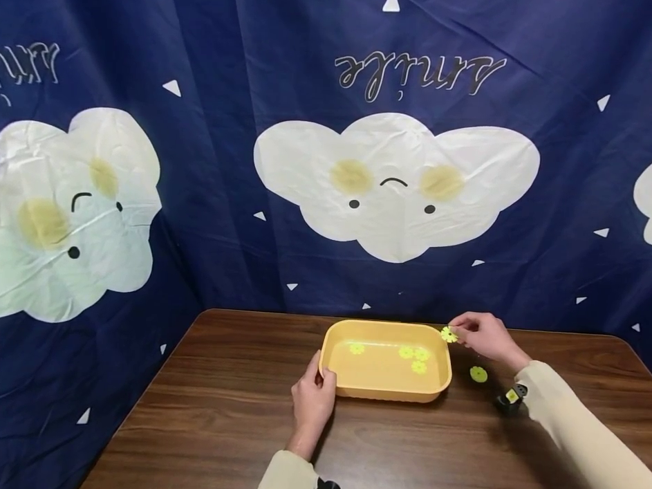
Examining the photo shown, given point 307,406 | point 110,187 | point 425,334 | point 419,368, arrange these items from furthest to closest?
1. point 425,334
2. point 419,368
3. point 110,187
4. point 307,406

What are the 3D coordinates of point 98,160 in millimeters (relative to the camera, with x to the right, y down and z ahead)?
(-359, -147, 568)

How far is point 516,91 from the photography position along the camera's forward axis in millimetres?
411

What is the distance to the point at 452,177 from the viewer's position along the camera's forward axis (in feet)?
1.65

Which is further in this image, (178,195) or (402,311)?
(402,311)

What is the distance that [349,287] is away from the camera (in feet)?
2.37

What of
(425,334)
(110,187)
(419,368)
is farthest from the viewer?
(425,334)

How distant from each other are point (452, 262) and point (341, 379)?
33.0cm

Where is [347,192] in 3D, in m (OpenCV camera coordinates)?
(0.039, -0.101, 0.565)

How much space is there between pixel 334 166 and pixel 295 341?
1.435 feet

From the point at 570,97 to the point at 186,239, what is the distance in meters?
0.73

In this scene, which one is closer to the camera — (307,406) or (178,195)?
(307,406)

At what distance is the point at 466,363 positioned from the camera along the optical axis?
66.2 cm

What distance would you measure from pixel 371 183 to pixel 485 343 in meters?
0.35

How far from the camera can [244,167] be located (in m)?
0.58

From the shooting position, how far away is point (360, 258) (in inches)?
25.82

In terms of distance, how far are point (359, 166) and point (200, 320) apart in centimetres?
56.7

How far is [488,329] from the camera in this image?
52.1cm

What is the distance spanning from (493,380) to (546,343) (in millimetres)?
183

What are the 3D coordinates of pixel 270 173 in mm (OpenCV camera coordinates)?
(-93, -134, 569)

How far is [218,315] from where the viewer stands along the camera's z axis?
82.8 cm

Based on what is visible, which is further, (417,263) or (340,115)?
(417,263)

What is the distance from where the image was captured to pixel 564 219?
0.54 metres
